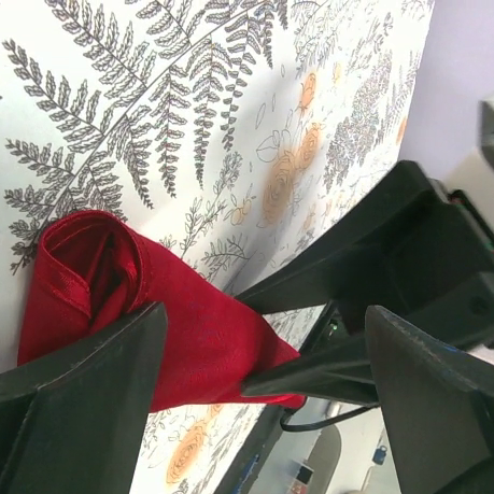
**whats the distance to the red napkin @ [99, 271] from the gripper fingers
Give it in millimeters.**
Around 56 mm to the red napkin @ [99, 271].

